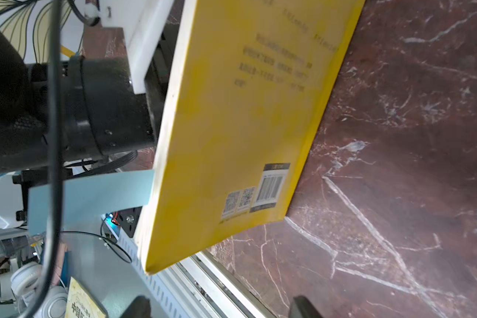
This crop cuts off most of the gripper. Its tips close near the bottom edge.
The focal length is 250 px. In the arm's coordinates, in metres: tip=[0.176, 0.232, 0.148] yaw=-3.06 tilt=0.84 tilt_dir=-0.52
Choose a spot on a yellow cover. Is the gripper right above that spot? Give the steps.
Yellow cover: pixel (246, 102)
Spot straight below the gripper: (340, 230)
Gap right in the picture ~ -0.020 m
Gap up in the picture ~ 0.082 m
Picture right, in the arm's axes = (cos(yaw), sin(yaw)) = (cos(-3.06), sin(-3.06)) = (-0.997, -0.082)
Picture up, in the arm's axes = (-sin(yaw), cos(yaw)) = (0.082, -0.997)
Move = gap right * picture right + gap up * picture up = -0.020 * (-0.997, -0.082) + 0.082 * (0.082, -0.997) = (0.027, -0.080) m
Target = tip + move = (0.176, 0.232) + (0.027, -0.080) = (0.203, 0.152) m
Length of the move = sqrt(0.027**2 + (-0.080)**2) = 0.084 m
Lined up (within 0.02 m)? 0.084 >= 0.02, so no
